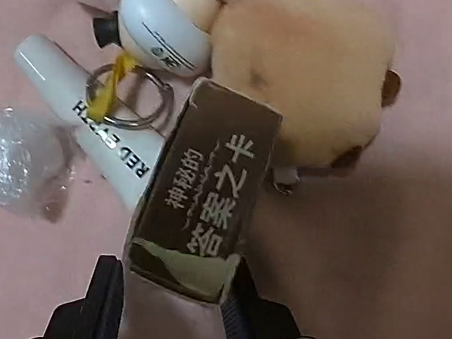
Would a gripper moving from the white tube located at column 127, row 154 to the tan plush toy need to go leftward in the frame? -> no
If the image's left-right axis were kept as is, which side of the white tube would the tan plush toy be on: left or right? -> right
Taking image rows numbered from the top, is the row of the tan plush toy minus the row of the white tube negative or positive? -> negative
